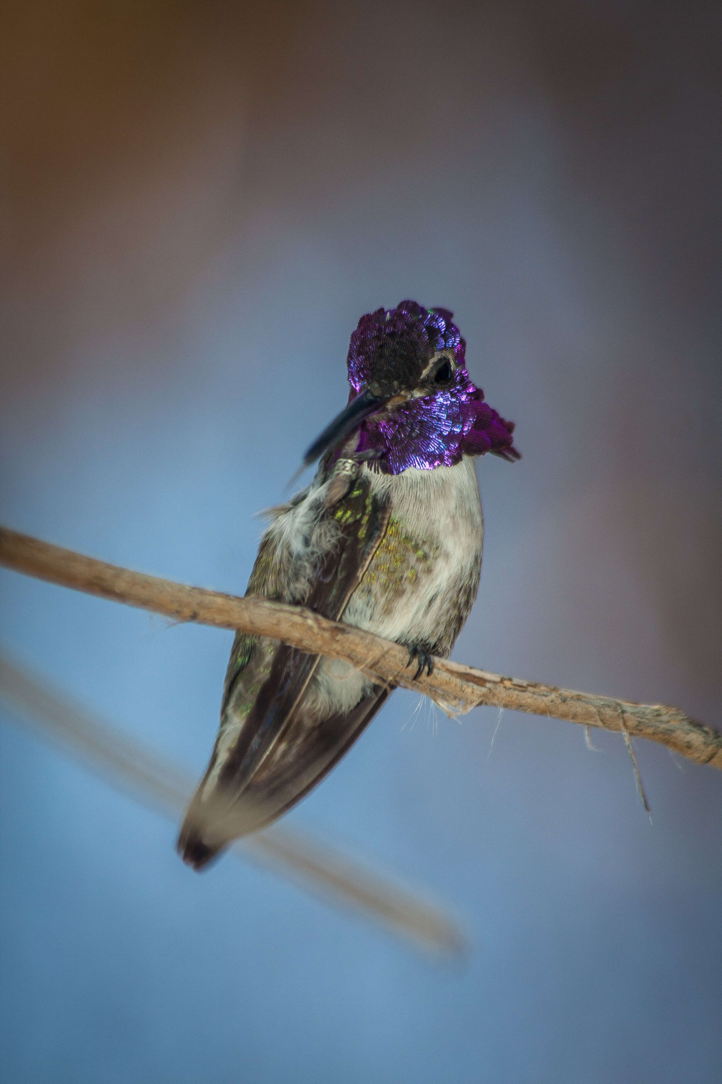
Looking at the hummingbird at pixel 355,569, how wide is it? Approximately 27 mm
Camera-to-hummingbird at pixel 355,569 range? Approximately 116 mm
